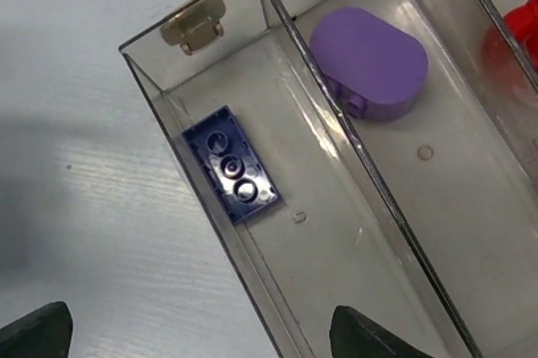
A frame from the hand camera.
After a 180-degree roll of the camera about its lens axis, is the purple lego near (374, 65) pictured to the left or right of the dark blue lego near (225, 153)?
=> left
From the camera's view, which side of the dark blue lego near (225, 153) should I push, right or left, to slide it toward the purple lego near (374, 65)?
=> left
